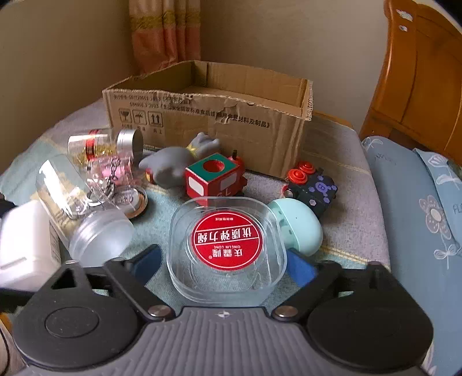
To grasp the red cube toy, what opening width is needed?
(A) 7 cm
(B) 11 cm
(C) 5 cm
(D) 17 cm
(C)
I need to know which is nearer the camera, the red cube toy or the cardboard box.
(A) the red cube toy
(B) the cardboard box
(A)
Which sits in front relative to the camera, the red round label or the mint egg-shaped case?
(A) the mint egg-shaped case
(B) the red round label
(B)
